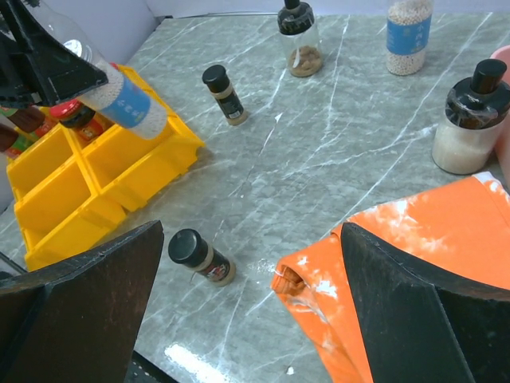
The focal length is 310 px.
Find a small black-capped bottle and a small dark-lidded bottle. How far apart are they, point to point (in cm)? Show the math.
Small black-capped bottle: at (215, 77), depth ≈ 48.6 cm
Small dark-lidded bottle: at (14, 144), depth ≈ 62.0 cm
Difference in the image plane ≈ 43.0 cm
Depth difference = 62.0 - 48.6 = 13.4 cm
Total distance = √(difference in the image plane² + depth difference²) = √(43.0² + 13.4²) = 45.0 cm
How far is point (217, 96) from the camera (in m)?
0.52
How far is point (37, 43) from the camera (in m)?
0.29
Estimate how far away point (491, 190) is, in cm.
32.4
